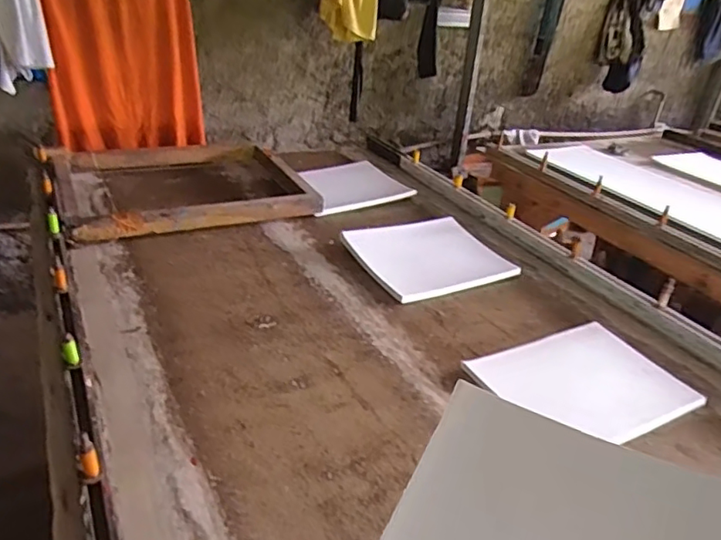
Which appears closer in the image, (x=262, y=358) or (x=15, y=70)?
(x=262, y=358)

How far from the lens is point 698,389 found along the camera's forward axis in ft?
2.67

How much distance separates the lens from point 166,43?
1947 millimetres

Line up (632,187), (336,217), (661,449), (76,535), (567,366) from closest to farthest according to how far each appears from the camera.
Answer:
(76,535), (661,449), (567,366), (336,217), (632,187)

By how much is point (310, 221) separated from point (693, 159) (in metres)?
1.54

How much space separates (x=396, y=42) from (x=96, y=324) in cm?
211.0

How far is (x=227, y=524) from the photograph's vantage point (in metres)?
0.57

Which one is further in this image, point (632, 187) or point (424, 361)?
point (632, 187)

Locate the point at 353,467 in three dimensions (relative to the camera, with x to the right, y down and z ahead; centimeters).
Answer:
(-0.8, 22.8, 64.9)

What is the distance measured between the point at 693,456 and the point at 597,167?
3.723 feet

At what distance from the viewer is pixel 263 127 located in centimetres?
244.2

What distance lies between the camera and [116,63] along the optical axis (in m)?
1.89

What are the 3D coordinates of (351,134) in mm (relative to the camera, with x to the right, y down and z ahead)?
(-41, -630, 2620)

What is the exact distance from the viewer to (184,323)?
0.85 m

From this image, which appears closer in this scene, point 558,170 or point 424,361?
point 424,361

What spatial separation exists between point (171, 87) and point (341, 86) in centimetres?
79.3

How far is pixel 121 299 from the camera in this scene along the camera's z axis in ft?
2.94

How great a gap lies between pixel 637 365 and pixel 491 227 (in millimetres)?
505

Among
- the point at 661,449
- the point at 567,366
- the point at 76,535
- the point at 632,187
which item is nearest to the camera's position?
the point at 76,535

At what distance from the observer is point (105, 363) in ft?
2.49

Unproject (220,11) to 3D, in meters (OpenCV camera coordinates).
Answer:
(-0.532, -0.980, 2.138)

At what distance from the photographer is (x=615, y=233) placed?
150.9cm

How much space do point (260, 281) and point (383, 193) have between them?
48.0cm
